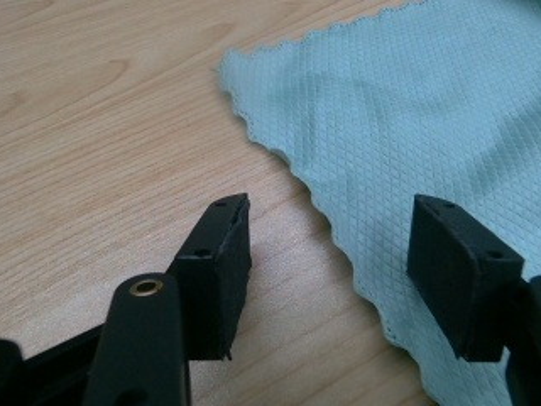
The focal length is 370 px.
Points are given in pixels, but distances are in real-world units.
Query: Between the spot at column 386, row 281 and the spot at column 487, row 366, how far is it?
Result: 2.8 centimeters
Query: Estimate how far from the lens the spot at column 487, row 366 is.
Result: 7.7 centimeters
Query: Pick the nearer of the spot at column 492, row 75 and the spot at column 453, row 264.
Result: The spot at column 453, row 264
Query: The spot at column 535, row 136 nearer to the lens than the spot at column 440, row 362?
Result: No
